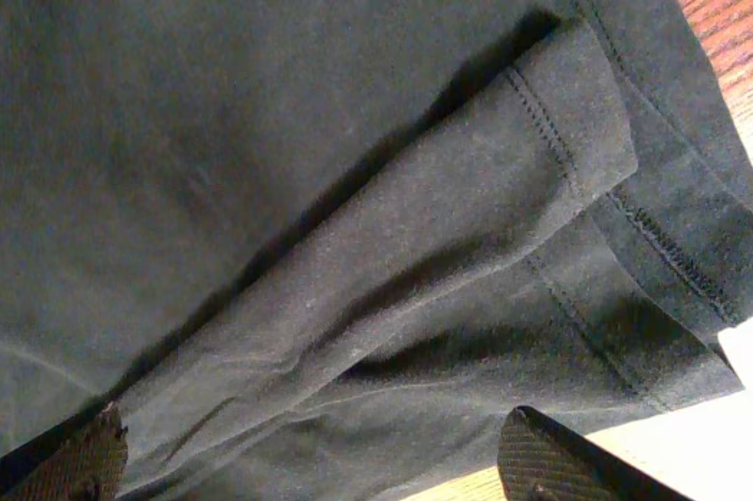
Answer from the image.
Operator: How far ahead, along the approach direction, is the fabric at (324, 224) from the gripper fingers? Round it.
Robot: 9 cm.
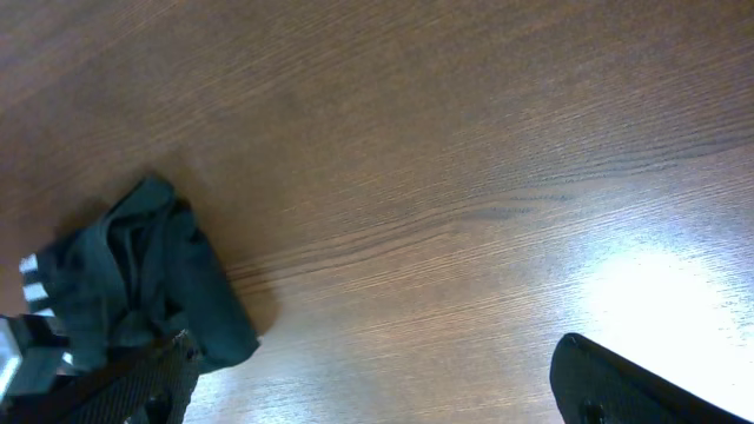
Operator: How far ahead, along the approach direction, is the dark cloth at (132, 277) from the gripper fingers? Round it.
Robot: 23 cm.
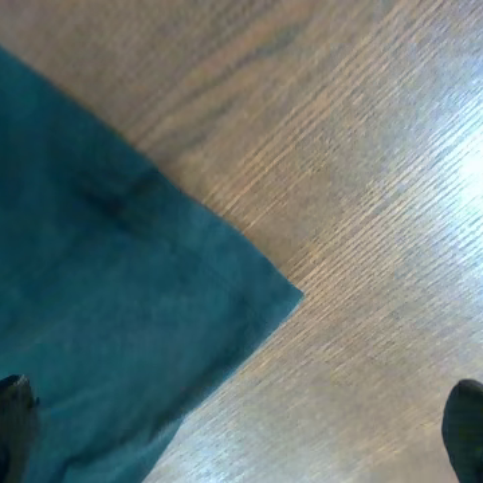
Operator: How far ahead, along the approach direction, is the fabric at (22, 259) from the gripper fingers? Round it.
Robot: 11 cm.
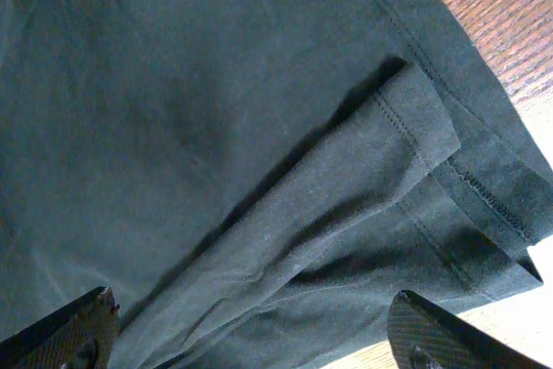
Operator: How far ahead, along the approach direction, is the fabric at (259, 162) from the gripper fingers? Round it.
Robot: 13 cm.
